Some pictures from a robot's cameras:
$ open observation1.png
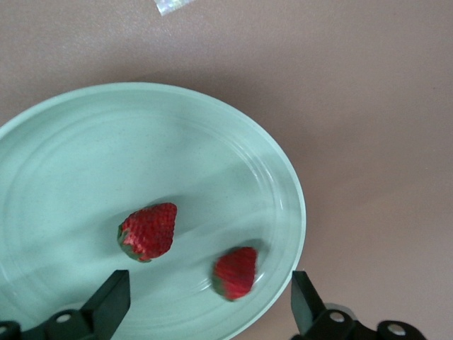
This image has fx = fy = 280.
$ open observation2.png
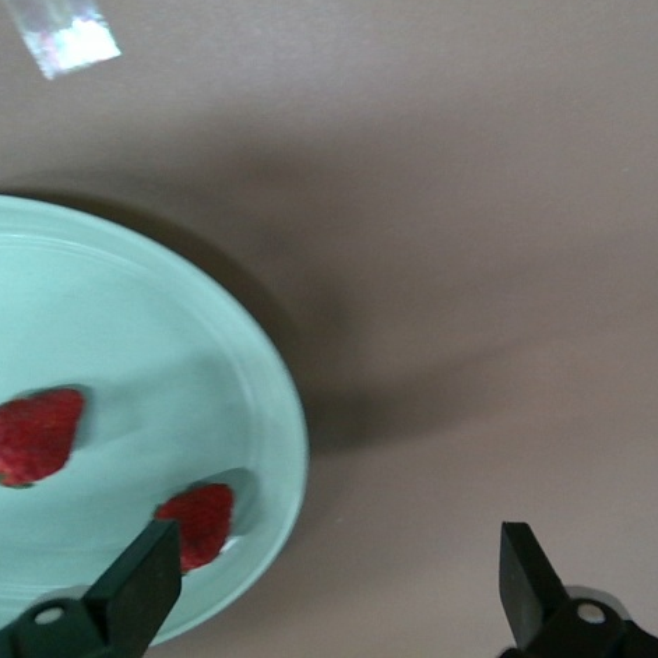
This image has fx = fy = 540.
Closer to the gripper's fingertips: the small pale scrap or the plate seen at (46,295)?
the plate
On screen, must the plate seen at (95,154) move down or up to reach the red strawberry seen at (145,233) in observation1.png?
down
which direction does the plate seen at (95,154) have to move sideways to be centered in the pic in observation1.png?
right
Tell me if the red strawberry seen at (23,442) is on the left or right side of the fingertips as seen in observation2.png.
left
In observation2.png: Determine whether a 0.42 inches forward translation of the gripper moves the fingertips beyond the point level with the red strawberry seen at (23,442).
no
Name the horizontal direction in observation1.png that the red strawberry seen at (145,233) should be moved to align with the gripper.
right
